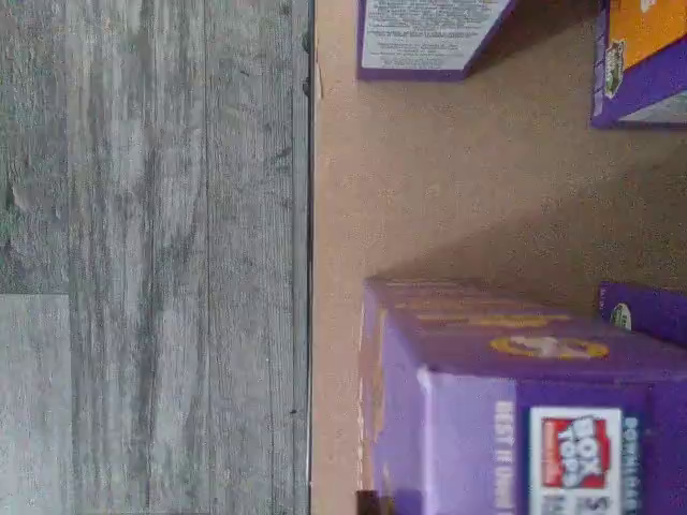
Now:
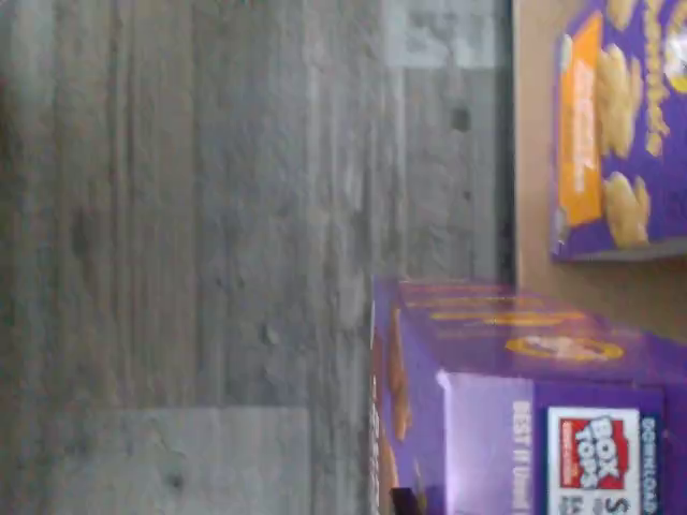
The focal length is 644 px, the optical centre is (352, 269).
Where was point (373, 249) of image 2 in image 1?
[152, 86]
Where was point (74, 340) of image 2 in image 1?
out of view
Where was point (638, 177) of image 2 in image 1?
out of view
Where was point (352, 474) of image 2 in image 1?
[128, 379]
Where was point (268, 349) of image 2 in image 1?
[15, 218]
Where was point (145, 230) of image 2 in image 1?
out of view
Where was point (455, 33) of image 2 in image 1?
out of view
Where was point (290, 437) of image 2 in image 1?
[46, 332]
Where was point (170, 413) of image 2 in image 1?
out of view
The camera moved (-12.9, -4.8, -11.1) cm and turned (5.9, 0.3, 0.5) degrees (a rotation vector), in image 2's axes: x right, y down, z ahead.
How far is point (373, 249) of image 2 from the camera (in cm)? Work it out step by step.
Same point in image 1: (152, 86)
Lens distortion: small
Corrected for the turn = (152, 86) rotated by (-5.9, -0.3, -0.5) degrees = (152, 157)
Shift in x = 152 - 373 = -221 px
Pixels from centre = 152 - 352 = -200 px
Depth = (focal length * move right - pixels from centre * move ahead) / shift = (644 * (-12.9) - (-200) * (-11.1)) / (-221) = (-8307.6 - 2220) / (-221) = -10527.6 / (-221) = 47.6 cm
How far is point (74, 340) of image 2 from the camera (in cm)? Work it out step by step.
Same point in image 1: out of view, so can't triangulate
Depth ~ 47.2 cm
